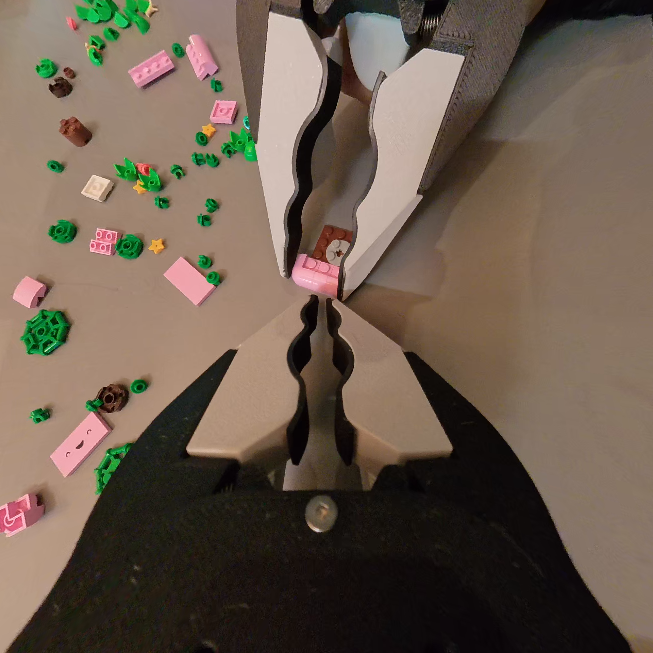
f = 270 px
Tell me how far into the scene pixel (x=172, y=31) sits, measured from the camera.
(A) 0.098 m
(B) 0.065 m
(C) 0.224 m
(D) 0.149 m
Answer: C
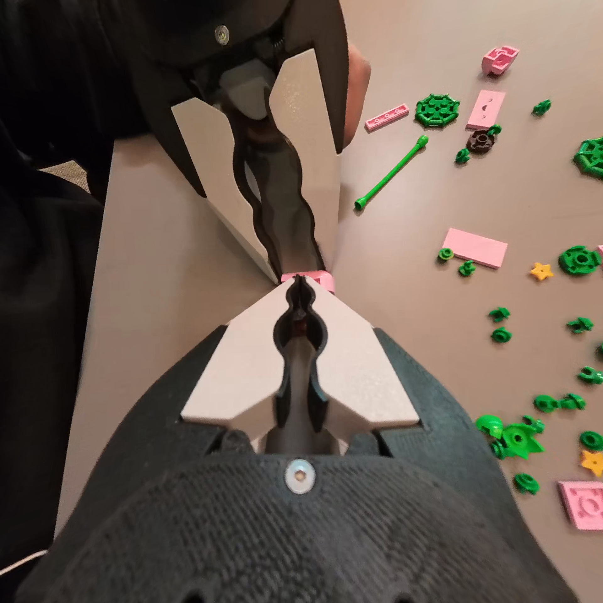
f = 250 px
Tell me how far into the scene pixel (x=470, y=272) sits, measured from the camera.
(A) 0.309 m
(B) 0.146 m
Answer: B
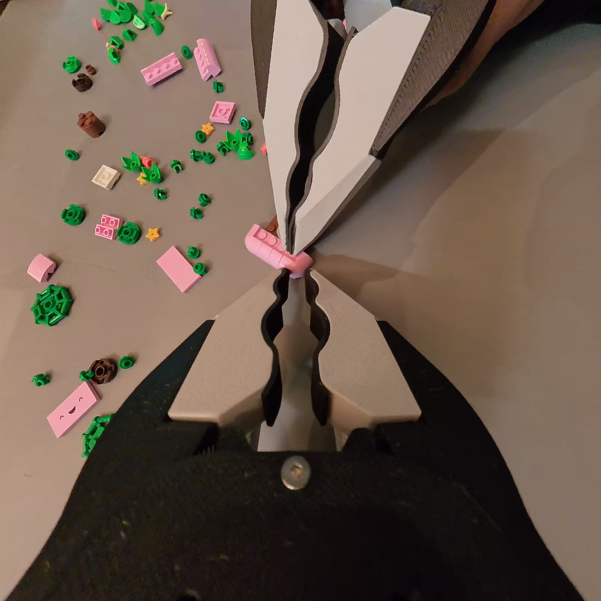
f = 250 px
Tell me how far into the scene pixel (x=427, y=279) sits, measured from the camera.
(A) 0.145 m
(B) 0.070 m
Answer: A
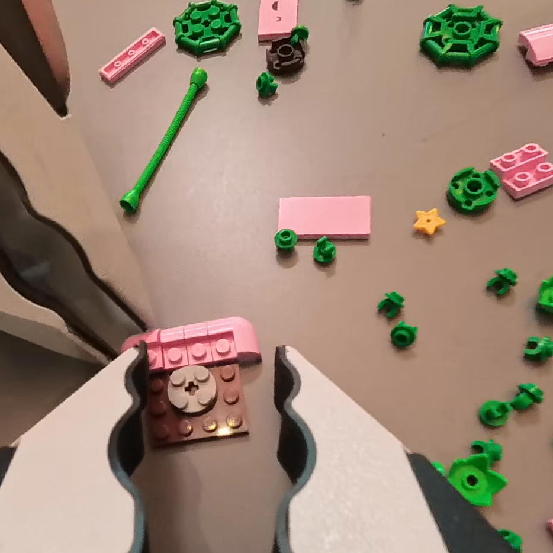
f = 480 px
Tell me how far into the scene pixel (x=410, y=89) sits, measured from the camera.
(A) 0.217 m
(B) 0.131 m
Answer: A
